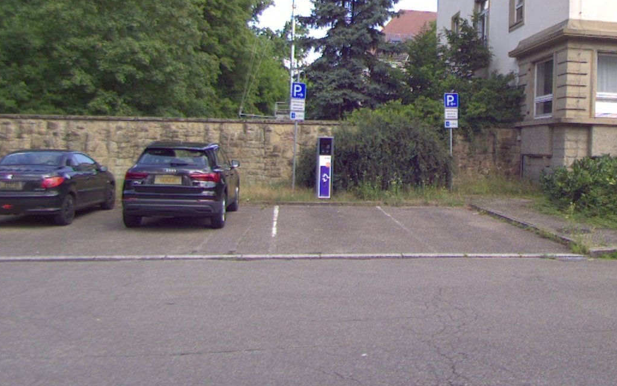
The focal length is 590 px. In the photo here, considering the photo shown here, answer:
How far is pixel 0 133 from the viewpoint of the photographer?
1903cm

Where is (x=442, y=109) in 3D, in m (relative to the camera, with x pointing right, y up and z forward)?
(4.10, 2.45, 17.59)

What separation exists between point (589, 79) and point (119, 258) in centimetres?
1364

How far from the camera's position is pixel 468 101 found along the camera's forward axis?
19231 millimetres

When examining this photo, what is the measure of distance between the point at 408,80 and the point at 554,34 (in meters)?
5.79

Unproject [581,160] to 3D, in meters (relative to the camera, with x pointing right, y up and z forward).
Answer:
(7.11, 0.79, 14.48)

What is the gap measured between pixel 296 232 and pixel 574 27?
10.6 metres

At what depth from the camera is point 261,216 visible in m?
12.8

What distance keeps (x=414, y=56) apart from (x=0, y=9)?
61.6 feet

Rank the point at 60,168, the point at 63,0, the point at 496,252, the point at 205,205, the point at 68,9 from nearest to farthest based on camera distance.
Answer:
the point at 496,252, the point at 205,205, the point at 60,168, the point at 68,9, the point at 63,0

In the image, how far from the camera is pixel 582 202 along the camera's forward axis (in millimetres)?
12740

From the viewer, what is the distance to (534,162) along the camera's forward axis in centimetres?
1808

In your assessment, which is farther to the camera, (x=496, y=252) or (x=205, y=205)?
(x=205, y=205)

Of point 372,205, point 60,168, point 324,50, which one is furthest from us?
point 324,50

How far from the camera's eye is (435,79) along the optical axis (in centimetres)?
2028

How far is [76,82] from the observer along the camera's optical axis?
30.1m

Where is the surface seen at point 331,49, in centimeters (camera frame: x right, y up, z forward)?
(90, 508, 2160)

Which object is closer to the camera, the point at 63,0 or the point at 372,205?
the point at 372,205

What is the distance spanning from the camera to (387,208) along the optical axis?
557 inches

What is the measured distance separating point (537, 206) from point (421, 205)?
9.69ft

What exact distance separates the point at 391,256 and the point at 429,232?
2.33 metres

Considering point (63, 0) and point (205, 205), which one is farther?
point (63, 0)

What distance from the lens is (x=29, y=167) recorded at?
11.9 m
